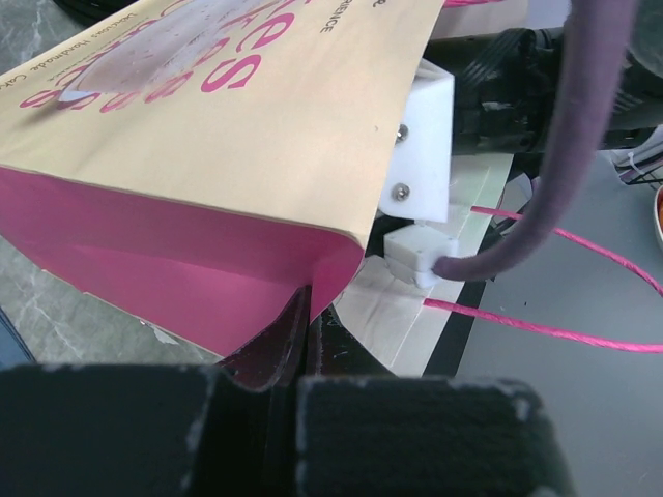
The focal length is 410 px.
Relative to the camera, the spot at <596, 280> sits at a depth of 0.54 m.
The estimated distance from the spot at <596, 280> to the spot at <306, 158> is 0.57 m.
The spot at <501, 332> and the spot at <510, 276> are 0.07 m apart.
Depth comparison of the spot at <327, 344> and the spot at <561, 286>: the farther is the spot at <561, 286>.
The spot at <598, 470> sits 0.43 m from the camera.
